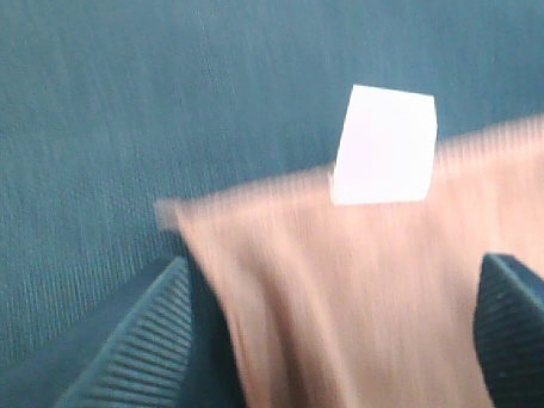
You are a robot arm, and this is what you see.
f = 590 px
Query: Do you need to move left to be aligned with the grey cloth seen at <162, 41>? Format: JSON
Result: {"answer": true}
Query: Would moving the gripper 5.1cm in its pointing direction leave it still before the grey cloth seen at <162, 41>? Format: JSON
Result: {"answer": true}
